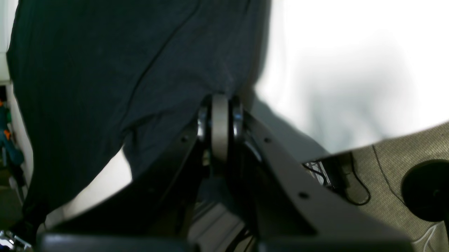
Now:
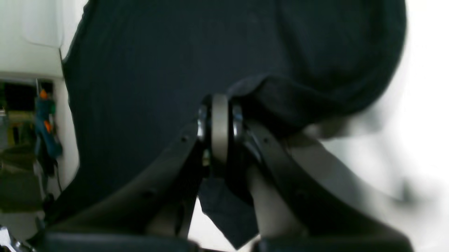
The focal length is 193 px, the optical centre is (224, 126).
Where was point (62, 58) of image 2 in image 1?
[2, 56]
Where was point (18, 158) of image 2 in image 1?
out of view
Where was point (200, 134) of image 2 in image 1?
on the gripper
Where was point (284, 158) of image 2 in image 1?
on the gripper
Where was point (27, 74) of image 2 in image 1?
out of view
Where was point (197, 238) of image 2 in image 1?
hidden
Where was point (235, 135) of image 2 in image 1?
on the gripper
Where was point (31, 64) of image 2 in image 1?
out of view
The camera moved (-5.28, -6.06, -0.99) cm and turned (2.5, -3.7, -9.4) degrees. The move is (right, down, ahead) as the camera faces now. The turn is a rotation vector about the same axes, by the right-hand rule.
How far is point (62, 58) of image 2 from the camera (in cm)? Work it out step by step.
Same point in image 1: (2, 56)
Lens distortion: too large to triangulate
Depth ≈ 58.5 cm
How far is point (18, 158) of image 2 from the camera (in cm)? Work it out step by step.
Same point in image 1: out of view, so can't triangulate
Depth ≈ 118.2 cm
